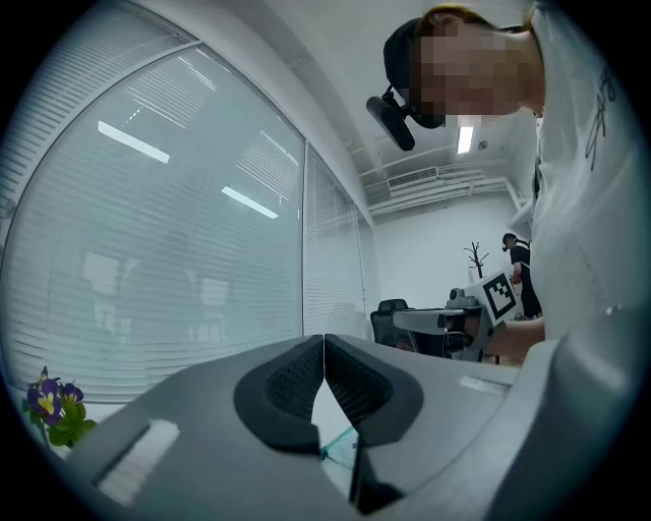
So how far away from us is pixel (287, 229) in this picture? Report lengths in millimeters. 774 millimeters
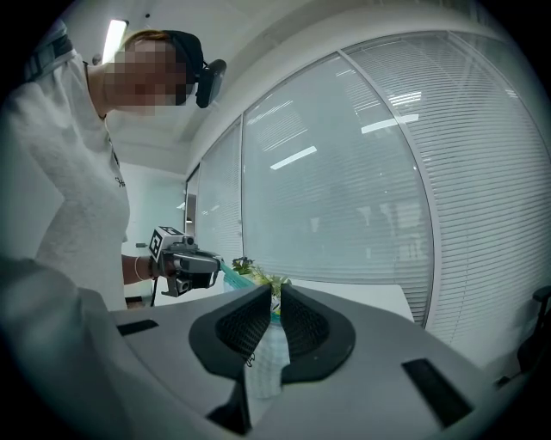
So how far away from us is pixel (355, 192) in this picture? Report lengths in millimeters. 515 millimeters
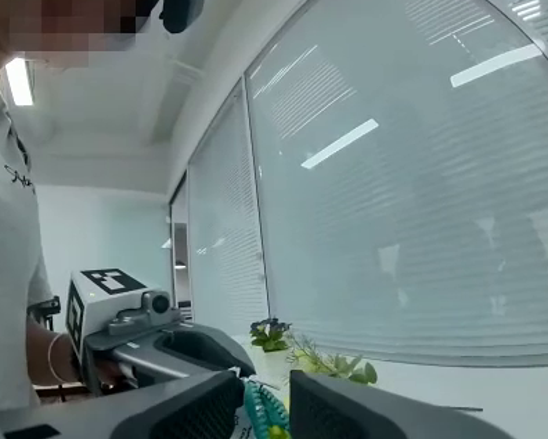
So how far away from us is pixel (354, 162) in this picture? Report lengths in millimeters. 620 millimeters
